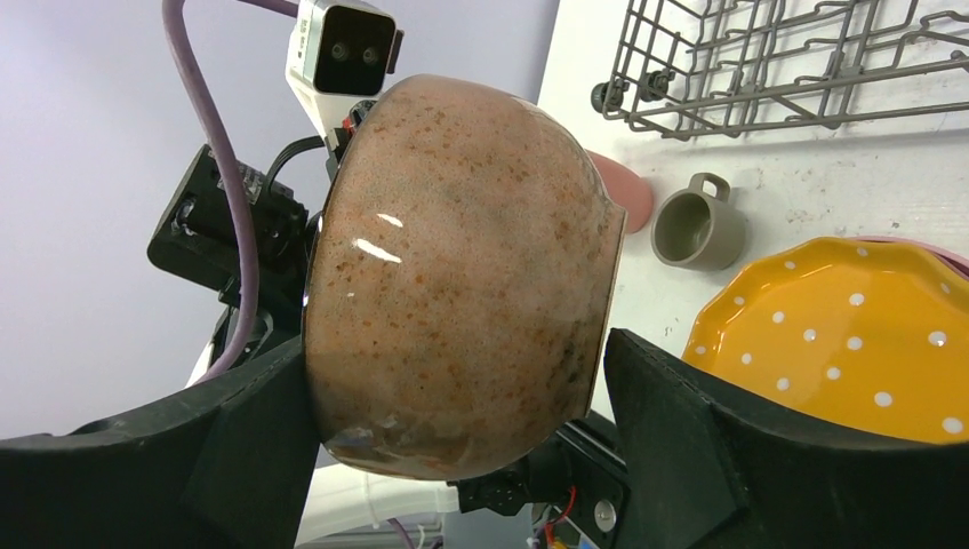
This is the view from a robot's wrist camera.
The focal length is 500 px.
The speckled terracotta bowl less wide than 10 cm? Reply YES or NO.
YES
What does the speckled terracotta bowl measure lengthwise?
approximately 9.9 cm
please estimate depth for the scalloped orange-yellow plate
approximately 30.1 cm
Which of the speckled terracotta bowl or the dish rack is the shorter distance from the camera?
the speckled terracotta bowl
